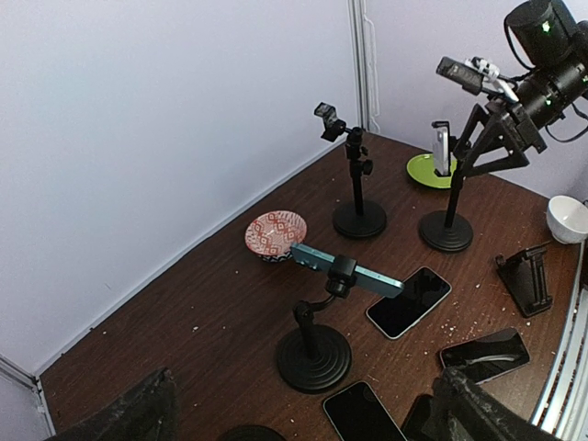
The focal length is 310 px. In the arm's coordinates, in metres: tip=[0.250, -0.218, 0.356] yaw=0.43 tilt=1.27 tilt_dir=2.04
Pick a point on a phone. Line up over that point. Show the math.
Phone: pixel (397, 314)
Going straight down, the gripper lands: below the image
Offset right in the image ≈ 0.103 m
Offset up in the image ≈ 0.227 m
Image right, in the arm's axes = (cos(yaw), sin(yaw)) = (cos(0.43), sin(0.43)) = (0.909, 0.417)
Image up, in the arm's axes = (-sin(yaw), cos(yaw)) = (-0.417, 0.909)
Move = offset right · image right + offset up · image up = 0.103 · (0.909, 0.417) + 0.227 · (-0.417, 0.909) = (-0.001, 0.249) m
Goal = tip + move = (0.250, -0.218) + (-0.001, 0.249) = (0.249, 0.031) m
Length of the move = √((-0.001)² + 0.249²) = 0.249 m
Lined up already (within 0.02 m)? 0.249 ≥ 0.02, so no
